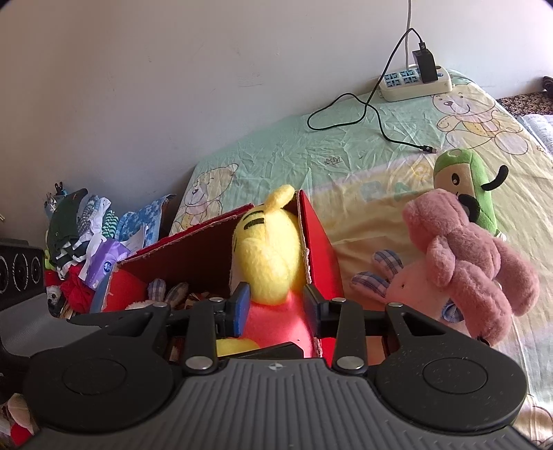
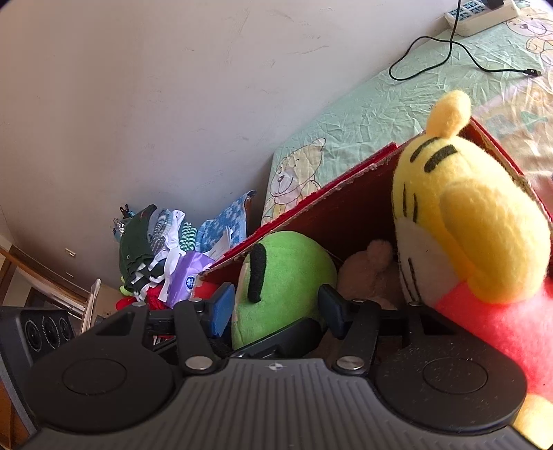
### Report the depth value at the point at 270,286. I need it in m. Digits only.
0.161

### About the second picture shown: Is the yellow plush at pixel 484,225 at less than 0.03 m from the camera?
No.

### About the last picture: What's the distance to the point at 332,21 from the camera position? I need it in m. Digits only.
0.389

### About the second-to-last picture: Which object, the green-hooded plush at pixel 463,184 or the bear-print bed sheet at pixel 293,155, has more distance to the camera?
bear-print bed sheet

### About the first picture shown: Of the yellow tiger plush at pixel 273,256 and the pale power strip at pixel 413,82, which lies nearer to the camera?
yellow tiger plush

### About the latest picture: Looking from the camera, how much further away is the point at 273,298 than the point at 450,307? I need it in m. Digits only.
0.082

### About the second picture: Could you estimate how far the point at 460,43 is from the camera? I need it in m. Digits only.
0.289

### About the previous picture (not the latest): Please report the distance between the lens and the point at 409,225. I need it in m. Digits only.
0.216

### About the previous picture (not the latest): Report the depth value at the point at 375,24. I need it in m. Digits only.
0.412

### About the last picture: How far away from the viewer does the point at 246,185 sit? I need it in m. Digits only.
0.765

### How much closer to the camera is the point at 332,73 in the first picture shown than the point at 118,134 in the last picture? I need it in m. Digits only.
0.110

